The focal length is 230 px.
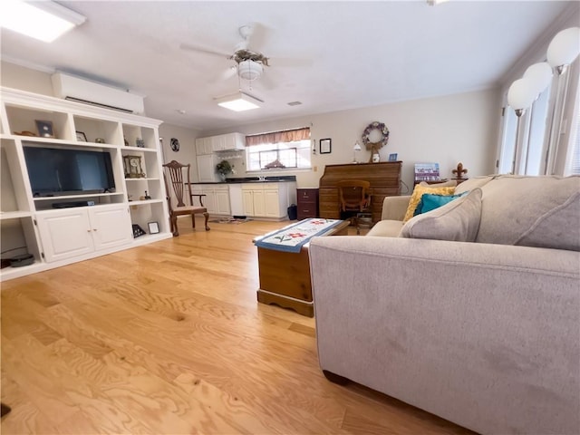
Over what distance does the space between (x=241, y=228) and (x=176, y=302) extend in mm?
2563

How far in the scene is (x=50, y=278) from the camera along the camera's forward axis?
2215 mm

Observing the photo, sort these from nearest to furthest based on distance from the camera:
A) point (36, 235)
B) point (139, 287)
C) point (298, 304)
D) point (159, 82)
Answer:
point (298, 304)
point (139, 287)
point (36, 235)
point (159, 82)

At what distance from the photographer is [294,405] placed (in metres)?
0.92

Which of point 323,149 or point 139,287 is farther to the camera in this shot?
point 323,149

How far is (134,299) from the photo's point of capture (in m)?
1.76

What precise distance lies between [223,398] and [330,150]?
4.49 meters

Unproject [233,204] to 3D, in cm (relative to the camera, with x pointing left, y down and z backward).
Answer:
(126, -29, -521)

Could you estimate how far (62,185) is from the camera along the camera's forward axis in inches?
106

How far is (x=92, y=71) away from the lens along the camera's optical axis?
8.98 feet

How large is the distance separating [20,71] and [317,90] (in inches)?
137

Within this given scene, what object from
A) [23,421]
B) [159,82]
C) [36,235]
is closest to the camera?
[23,421]

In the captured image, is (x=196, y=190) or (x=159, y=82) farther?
(x=196, y=190)

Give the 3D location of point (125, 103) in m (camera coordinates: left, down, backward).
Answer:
(2.24, -1.55, -3.20)

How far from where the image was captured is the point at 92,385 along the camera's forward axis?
3.36 ft

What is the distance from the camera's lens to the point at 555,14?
77.5 inches

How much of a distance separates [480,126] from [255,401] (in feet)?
15.8

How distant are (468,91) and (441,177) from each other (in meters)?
1.38

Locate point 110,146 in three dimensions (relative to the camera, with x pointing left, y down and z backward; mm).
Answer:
(2298, -909, -2992)

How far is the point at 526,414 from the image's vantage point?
65 cm

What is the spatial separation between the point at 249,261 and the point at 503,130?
4067 mm

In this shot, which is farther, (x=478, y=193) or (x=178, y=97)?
(x=178, y=97)

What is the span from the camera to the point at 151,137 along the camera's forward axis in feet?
11.6
